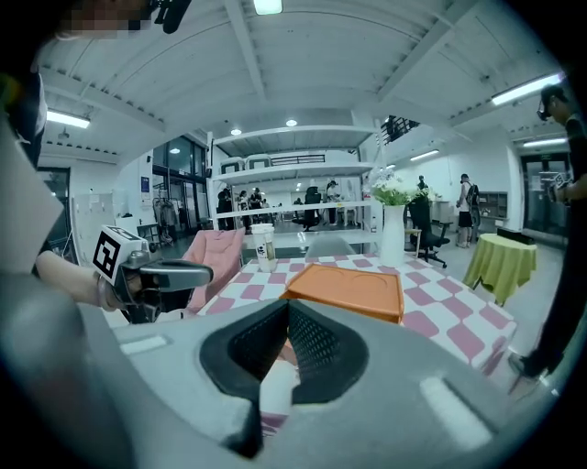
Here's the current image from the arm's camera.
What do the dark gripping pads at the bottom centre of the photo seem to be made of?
They seem to be made of black textured rubber or soft plastic.
the depth at the surface at (320, 252)? (Unit: m)
0.88 m
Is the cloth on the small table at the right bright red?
No, that cloth is yellow-green.
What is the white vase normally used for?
Holding flowers or plants
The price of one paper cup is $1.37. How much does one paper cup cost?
One paper cup costs $1.37.
Range to the surface at (183, 242)? (Unit: m)
4.09 m
What's the depth of the spot at (348, 288) in this frame? (Unit: m)
0.28 m
